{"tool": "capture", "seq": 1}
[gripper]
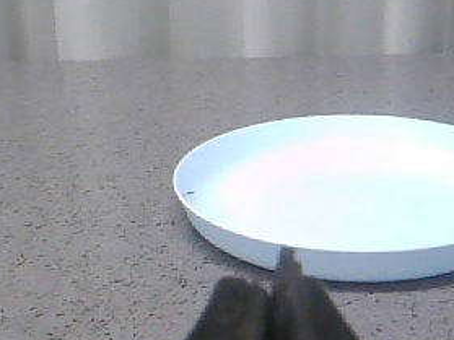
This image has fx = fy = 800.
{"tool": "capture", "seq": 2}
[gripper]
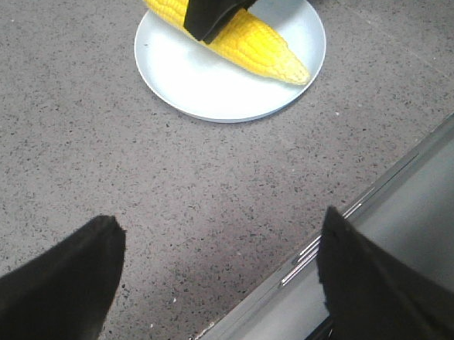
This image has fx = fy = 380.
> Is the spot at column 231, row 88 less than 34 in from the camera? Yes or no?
Yes.
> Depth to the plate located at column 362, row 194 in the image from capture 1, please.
16.7 in.
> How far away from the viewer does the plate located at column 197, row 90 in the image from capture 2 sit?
14.0 in.
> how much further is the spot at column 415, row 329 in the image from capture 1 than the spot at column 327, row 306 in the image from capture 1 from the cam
7.6 in.
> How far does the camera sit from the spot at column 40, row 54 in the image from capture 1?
30.1 in.
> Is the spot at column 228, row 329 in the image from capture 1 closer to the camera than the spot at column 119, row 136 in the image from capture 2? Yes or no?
Yes.
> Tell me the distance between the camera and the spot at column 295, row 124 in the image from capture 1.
19.0 in.
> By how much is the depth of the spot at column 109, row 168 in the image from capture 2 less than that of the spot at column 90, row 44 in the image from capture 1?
16.1 in.
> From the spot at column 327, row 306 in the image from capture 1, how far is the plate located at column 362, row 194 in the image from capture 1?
12.7 in.
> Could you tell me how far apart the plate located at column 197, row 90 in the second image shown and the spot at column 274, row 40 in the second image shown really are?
3.3 in.
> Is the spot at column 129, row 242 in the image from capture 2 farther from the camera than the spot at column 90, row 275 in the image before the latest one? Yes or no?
No.
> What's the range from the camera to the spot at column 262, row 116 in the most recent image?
13.2 in.
